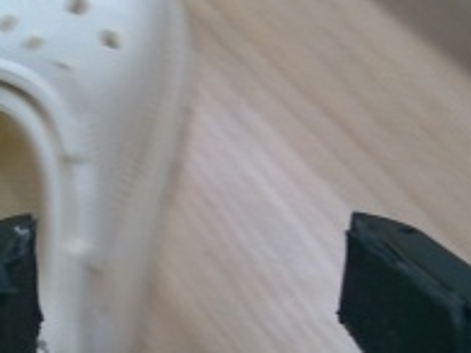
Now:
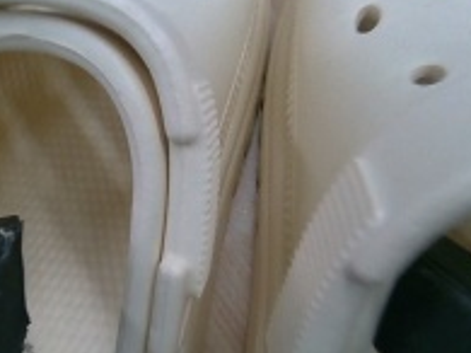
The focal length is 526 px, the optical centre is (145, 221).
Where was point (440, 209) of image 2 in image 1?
moved
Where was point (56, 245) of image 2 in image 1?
hidden
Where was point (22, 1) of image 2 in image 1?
out of view
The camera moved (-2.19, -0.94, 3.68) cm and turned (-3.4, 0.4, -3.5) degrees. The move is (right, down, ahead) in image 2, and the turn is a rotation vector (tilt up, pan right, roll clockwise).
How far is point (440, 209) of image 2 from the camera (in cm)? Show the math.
In image 1: it moved, so can't triangulate
Depth by eye ≈ 7.2 cm
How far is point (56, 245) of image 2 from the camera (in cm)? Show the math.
In image 1: hidden, so can't triangulate
Depth by eye ≈ 18.0 cm
